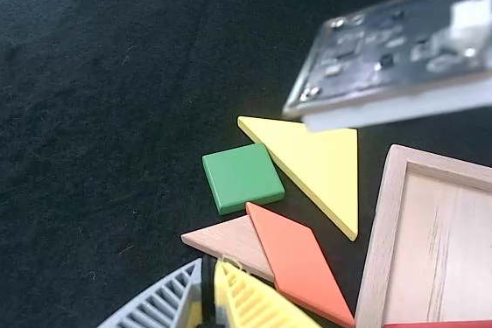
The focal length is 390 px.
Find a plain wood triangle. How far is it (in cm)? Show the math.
Location: (228, 240)
Edges: (227, 257), (245, 215)
Apparent size = √((245 - 227)² + (257 - 215)²) = 46 px
True size ≈ 2.3 cm
Distance = focal length · true size / apparent size = 390 · 2.3 / 46 = 19.5 cm
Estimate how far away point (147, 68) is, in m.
0.26
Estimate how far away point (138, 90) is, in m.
0.25
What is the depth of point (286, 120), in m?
0.23
